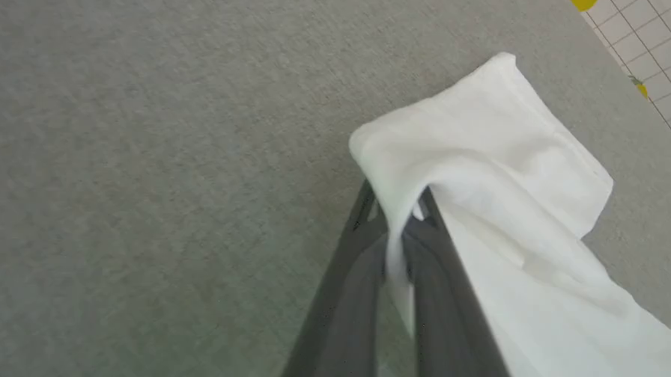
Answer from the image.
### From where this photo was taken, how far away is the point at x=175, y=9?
0.167m from the camera.

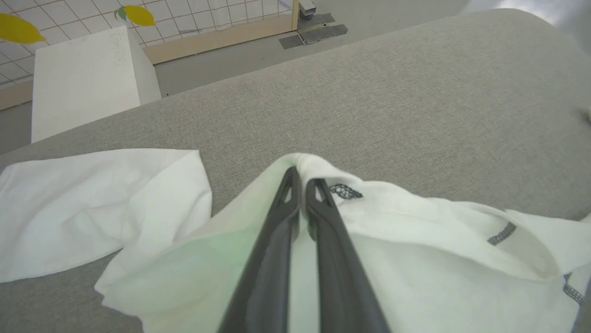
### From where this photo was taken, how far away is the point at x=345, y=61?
0.255m from the camera.

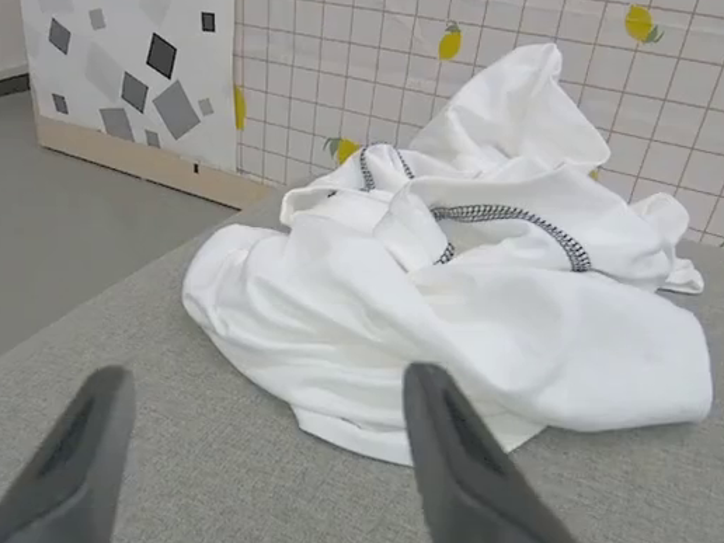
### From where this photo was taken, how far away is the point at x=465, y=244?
0.336m from the camera.

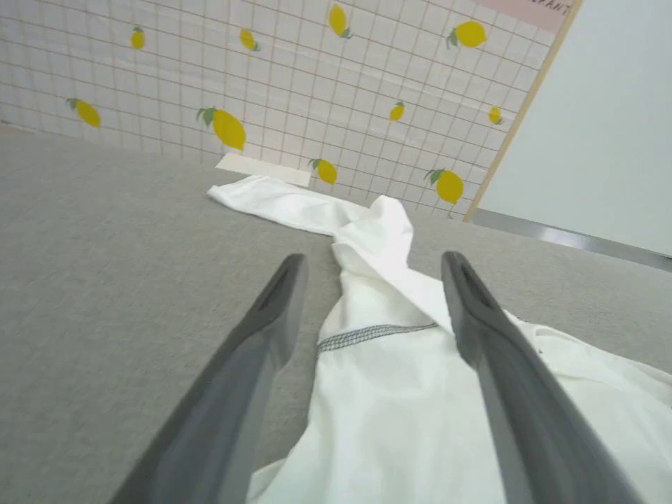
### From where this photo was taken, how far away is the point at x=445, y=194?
0.915m from the camera.

